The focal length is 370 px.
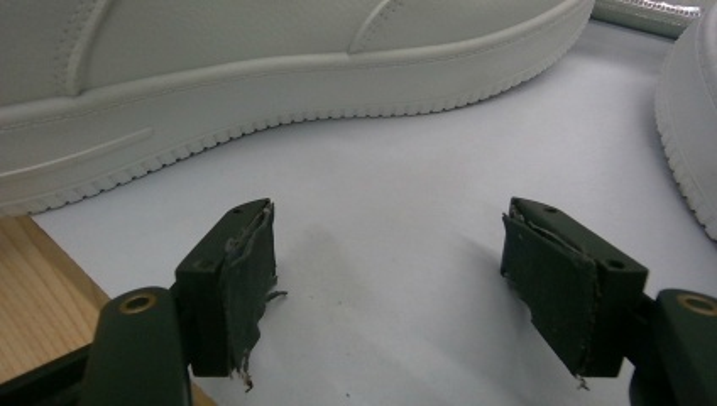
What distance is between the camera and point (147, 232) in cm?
11.6

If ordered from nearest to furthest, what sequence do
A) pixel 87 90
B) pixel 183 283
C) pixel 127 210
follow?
pixel 183 283, pixel 87 90, pixel 127 210

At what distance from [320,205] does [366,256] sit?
24 millimetres

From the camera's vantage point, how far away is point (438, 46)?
12.8 centimetres

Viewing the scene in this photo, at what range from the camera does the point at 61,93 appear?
0.323 ft

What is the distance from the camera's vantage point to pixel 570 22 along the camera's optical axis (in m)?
0.150

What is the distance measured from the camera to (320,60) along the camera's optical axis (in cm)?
12.0

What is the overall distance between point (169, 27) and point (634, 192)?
0.153 metres

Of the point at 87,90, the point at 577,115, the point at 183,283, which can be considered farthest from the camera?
the point at 577,115

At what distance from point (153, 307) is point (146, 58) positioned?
0.076 metres

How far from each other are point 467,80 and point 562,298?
9.8 centimetres

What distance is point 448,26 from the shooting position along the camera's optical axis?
12.4cm

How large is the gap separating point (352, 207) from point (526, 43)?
9.5cm

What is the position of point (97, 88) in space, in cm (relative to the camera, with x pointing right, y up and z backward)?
(-7.3, 3.2, -10.2)

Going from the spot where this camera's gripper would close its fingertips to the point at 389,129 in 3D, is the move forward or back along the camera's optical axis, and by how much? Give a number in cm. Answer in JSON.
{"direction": "forward", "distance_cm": 3.3}

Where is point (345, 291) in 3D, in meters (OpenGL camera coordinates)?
(-0.003, -0.025, -0.103)

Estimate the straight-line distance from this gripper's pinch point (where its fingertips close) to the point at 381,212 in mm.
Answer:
8

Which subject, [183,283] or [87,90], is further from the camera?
[87,90]

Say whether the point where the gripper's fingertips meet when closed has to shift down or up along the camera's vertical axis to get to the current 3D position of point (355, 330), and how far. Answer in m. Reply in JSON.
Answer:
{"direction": "down", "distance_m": 0.027}

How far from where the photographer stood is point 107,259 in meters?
0.110

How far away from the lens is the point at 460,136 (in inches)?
5.61

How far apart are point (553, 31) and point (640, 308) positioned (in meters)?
0.125

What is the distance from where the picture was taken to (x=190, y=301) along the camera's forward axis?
0.203ft

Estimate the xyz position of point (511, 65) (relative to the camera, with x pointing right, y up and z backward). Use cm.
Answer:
(6.1, 5.5, -14.6)

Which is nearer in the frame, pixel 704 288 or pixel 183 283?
pixel 183 283

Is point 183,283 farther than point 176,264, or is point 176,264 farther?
point 176,264

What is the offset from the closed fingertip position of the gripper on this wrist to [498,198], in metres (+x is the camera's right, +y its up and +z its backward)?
(0.038, 0.008, -0.010)
